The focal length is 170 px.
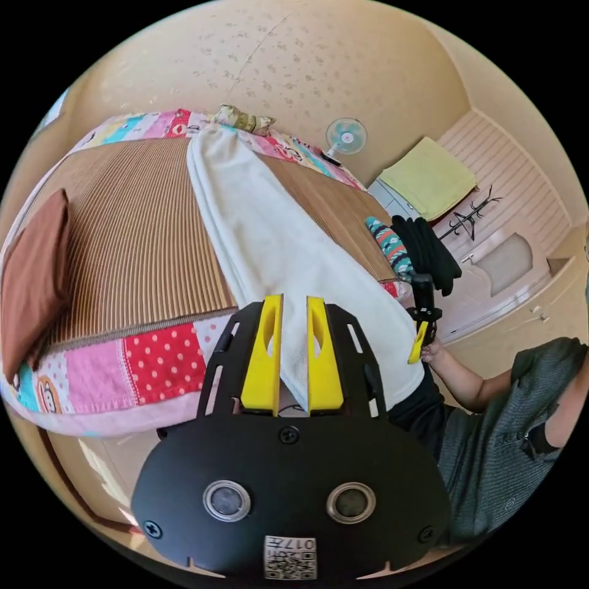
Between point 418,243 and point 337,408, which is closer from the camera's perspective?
point 337,408

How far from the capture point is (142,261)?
0.249 meters

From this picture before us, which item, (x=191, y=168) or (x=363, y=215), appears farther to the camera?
(x=363, y=215)

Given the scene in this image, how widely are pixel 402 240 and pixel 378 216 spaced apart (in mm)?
452

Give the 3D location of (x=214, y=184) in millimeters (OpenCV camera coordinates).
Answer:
(-238, -335, 403)

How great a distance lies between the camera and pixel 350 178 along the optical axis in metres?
1.327

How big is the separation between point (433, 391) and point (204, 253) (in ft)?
2.505

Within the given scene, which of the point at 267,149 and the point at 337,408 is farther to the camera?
the point at 267,149

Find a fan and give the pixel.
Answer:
(345, 136)

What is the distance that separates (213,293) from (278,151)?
115.0 centimetres

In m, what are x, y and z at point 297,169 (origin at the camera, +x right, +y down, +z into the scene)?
(0.004, -0.775, 0.854)

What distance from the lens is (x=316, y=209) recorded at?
68.0 cm

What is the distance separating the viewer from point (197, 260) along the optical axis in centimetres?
31.5

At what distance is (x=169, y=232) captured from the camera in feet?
0.991

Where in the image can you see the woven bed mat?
(123,215)

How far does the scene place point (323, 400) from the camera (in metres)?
0.063

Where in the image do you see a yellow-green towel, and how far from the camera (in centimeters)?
[429,177], 151.5 centimeters

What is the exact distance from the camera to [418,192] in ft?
5.445

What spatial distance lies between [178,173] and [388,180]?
2.566 m

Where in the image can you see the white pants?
(264, 233)

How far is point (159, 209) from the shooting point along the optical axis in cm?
31.0

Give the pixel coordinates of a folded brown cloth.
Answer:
[34, 270]
